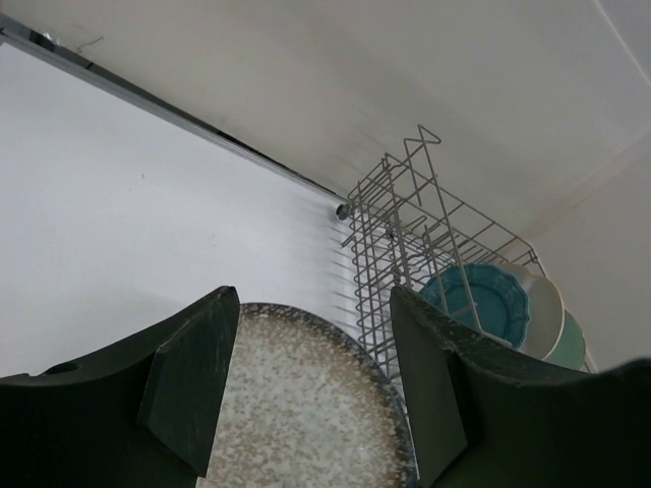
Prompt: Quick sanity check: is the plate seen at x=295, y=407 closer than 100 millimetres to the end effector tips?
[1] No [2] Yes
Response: [1]

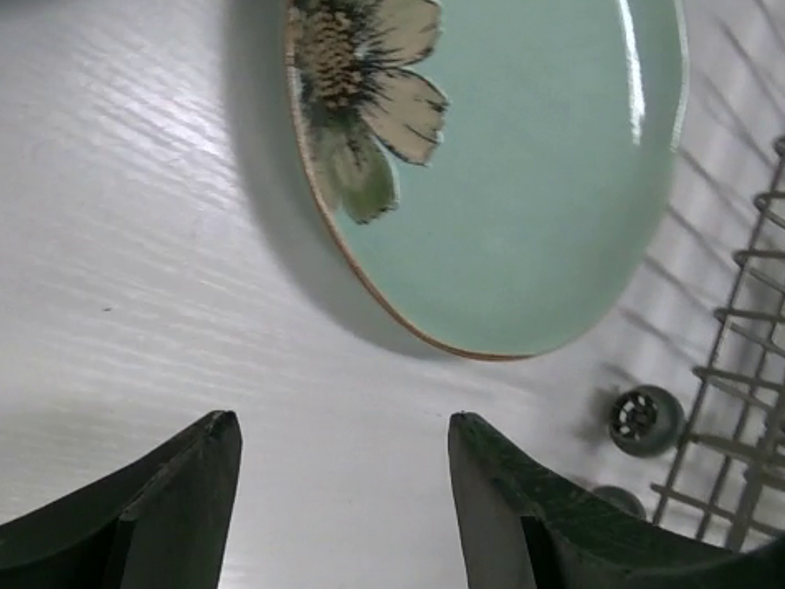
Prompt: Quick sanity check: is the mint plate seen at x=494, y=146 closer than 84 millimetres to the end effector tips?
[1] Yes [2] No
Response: [2]

